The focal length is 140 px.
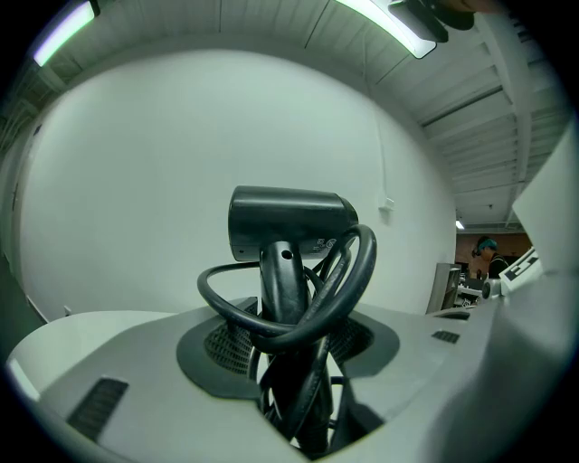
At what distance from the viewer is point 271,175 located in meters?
0.474

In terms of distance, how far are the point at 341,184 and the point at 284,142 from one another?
11.71 inches

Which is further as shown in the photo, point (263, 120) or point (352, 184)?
point (352, 184)

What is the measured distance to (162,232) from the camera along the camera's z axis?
1.192 feet

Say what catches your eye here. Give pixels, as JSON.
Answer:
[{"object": "black cord", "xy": [348, 281]}]

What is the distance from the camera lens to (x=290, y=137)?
1.628ft

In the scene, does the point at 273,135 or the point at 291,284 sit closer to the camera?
the point at 291,284

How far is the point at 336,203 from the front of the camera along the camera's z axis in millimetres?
126

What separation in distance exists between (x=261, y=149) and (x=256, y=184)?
145 millimetres

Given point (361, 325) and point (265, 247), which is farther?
point (265, 247)

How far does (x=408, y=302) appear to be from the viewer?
76.6 centimetres

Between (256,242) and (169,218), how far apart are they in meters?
0.461

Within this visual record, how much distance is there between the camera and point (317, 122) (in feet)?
1.758

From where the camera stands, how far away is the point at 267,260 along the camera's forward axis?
0.105 m

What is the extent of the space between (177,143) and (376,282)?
1094 mm

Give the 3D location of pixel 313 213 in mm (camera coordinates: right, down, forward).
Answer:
(20, -15, 117)

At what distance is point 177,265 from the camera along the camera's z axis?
0.378 meters

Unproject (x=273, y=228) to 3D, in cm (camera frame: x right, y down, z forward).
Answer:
(-1.3, -0.2, 11.1)
